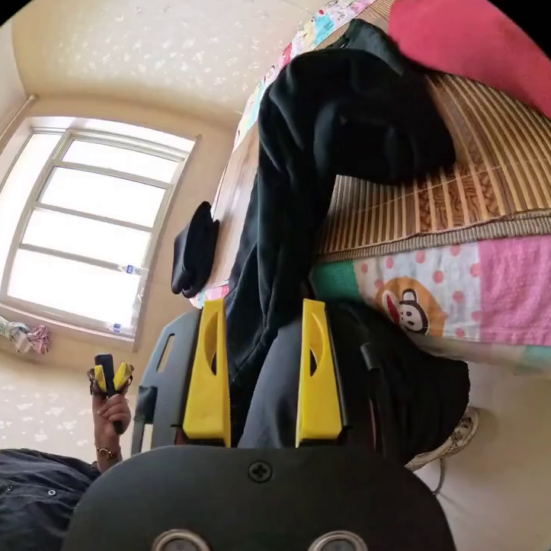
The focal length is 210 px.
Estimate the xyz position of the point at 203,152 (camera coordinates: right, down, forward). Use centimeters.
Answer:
(-58.6, -106.6, 162.5)

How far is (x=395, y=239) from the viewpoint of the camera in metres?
0.163

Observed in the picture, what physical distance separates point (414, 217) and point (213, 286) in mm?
599

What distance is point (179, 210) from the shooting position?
1.509 metres

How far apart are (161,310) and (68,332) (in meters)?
0.752

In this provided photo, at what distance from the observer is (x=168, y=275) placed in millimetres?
1452

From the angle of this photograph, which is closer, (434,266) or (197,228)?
(434,266)

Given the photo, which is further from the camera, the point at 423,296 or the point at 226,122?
the point at 226,122

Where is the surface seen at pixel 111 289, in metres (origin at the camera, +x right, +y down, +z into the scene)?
(-1.264, 0.071, 1.354)

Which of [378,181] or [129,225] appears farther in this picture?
[129,225]

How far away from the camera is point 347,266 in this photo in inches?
8.06

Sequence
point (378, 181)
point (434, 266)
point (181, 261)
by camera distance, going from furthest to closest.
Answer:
1. point (181, 261)
2. point (378, 181)
3. point (434, 266)

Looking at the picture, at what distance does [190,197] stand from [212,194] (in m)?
0.176

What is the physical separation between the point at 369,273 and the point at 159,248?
1566 mm

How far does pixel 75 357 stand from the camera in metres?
1.015

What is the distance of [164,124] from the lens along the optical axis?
1.504 m

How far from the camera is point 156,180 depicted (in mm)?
1623

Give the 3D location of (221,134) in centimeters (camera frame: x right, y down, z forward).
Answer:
(-46.2, -129.9, 170.5)

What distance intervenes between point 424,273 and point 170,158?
219.8 centimetres

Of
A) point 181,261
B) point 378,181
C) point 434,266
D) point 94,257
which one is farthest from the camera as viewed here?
point 94,257

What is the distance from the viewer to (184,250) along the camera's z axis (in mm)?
750

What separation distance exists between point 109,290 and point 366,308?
178.8 cm

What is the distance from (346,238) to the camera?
0.691ft
